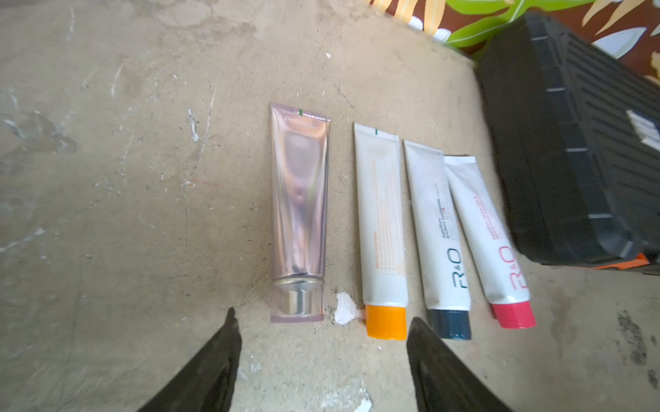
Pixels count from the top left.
For a person standing where the camera is and facing the same way, which hand, right or left, is farther from the white toothpaste tube located at <503, 279>?
Answer:
left
Should a gripper that must stay clear of the white toothpaste tube located at <503, 279> avoid moving left from the shiny toothpaste tube located at <301, 127>, as seen by the camera?
Answer:
no
Sorting by position in the frame with the highest in the image listed first, which of the white toothpaste tube located at <503, 279> or the shiny toothpaste tube located at <301, 127> comes first?
Answer:
the shiny toothpaste tube
